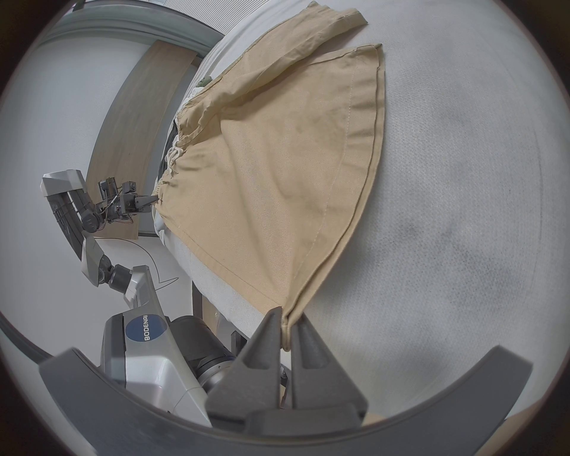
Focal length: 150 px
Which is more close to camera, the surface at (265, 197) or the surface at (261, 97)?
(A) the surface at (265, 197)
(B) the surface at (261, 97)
A
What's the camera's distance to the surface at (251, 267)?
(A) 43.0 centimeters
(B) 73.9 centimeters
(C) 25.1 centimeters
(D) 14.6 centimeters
D
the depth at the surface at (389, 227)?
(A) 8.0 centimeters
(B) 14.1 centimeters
A
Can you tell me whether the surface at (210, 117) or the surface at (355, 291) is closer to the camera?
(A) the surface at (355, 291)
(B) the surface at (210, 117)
A
